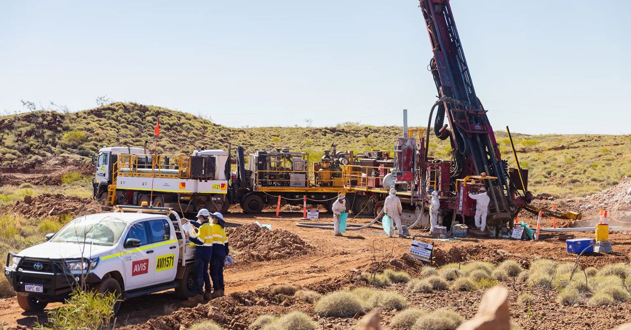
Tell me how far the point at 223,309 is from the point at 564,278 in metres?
6.94

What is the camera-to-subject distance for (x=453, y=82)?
21.5m

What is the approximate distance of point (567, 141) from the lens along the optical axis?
65.9 m

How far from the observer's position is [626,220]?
2470cm

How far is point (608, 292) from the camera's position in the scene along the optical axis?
11.9 metres

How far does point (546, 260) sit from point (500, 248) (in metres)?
2.75

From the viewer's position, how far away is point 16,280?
395 inches

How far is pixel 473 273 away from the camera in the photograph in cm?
1405

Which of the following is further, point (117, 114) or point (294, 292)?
point (117, 114)

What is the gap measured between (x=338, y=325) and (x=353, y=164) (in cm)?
2037

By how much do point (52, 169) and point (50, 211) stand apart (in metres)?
27.0

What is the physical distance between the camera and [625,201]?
84.2 ft

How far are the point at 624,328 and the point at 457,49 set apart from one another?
19683mm

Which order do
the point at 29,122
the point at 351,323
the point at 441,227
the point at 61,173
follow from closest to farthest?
the point at 351,323
the point at 441,227
the point at 61,173
the point at 29,122

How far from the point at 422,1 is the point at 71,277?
15.5 metres

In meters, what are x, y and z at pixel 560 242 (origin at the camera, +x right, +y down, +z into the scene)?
(6.89, 2.19, 19.09)

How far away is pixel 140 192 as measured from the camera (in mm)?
26656

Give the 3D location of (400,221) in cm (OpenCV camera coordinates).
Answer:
(256, 171, 2056)

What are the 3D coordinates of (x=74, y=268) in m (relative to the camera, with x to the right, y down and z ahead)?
(-3.50, 1.50, 9.88)

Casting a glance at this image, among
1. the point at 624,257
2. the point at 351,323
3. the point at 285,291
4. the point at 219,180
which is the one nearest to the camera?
the point at 351,323

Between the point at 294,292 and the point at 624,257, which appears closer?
the point at 294,292

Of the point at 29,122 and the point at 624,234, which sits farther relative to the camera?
the point at 29,122

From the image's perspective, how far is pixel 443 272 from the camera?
1437 cm
